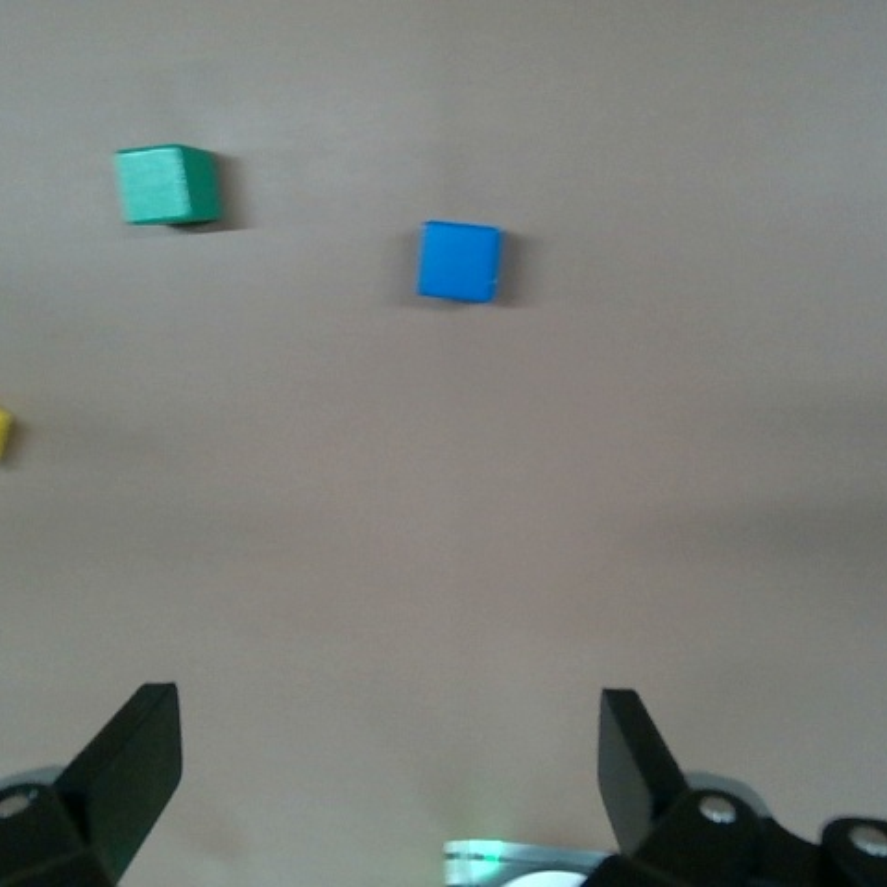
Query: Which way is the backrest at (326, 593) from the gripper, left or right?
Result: not found
